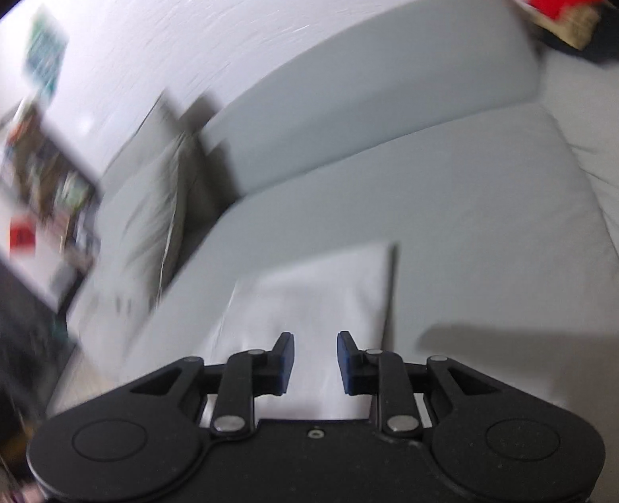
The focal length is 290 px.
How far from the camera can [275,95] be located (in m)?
0.618

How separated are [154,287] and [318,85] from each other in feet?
2.032

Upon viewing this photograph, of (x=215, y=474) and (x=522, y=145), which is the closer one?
(x=215, y=474)

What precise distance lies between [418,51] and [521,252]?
0.420m

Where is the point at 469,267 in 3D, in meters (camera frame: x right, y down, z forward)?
(0.134, 0.012, 0.222)

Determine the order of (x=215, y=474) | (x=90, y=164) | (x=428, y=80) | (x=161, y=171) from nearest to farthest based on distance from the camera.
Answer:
(x=215, y=474) < (x=428, y=80) < (x=161, y=171) < (x=90, y=164)

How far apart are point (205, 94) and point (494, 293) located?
3.100 ft

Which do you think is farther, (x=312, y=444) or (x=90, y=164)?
(x=90, y=164)

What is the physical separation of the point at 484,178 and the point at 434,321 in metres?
0.196

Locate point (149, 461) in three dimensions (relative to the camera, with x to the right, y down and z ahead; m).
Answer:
(-0.029, 0.037, 0.037)

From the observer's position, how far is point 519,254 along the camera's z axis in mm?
200

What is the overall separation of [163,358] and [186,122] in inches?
28.87

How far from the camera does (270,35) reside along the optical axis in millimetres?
604

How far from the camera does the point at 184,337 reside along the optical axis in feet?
1.426

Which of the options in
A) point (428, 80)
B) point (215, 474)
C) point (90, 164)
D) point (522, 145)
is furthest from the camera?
point (90, 164)

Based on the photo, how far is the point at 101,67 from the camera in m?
0.809

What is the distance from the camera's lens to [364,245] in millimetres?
333

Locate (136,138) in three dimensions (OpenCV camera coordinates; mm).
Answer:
(-623, -415, 873)

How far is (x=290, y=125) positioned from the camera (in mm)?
637

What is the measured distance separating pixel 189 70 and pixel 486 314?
0.989 meters

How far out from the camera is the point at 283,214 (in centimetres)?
53.0

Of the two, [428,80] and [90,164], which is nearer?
[428,80]

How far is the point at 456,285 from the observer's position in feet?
0.715
